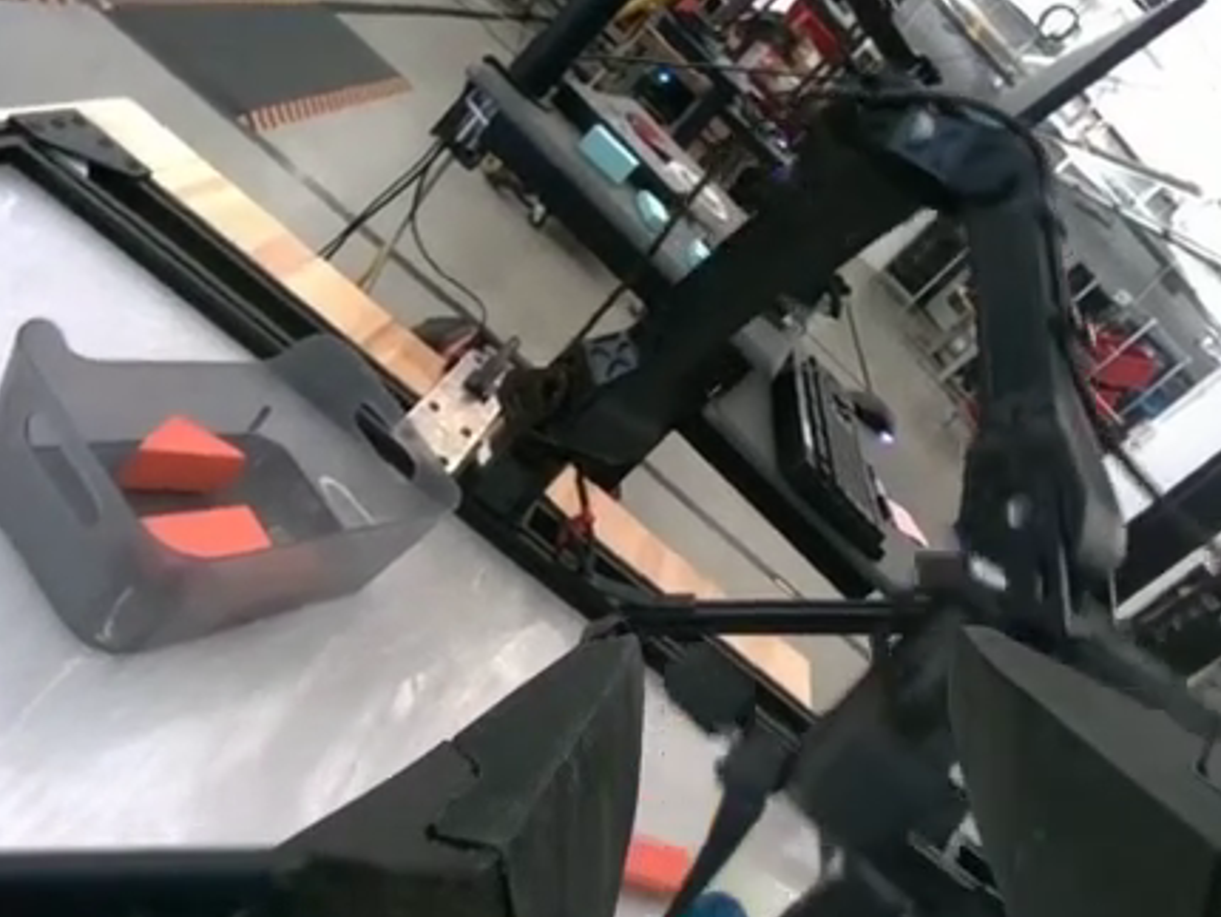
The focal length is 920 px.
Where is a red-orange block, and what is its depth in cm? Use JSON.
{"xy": [183, 464], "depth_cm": 47.3}
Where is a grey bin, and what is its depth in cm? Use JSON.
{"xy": [347, 492], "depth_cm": 56.5}
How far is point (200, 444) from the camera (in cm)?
48.1
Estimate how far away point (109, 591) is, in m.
0.386
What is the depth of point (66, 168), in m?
0.580
